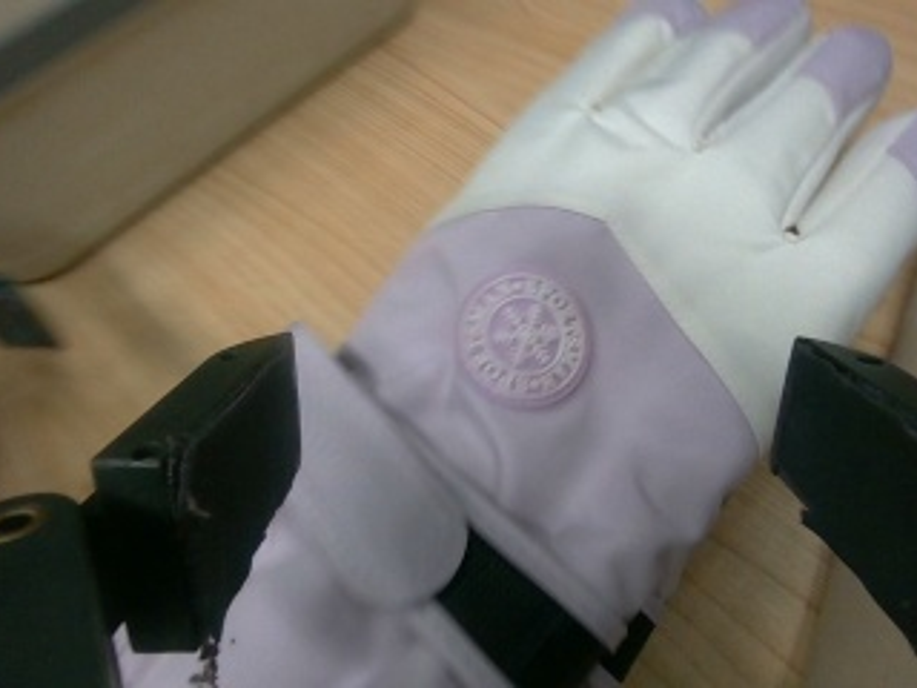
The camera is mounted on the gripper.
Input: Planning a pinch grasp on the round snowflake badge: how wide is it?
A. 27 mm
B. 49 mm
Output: A.
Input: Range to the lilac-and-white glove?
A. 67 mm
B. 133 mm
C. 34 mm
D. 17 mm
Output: B.
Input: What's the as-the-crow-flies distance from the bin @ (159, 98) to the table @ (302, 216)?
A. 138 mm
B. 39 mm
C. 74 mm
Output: C.
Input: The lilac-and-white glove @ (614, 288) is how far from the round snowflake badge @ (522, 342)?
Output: 24 mm
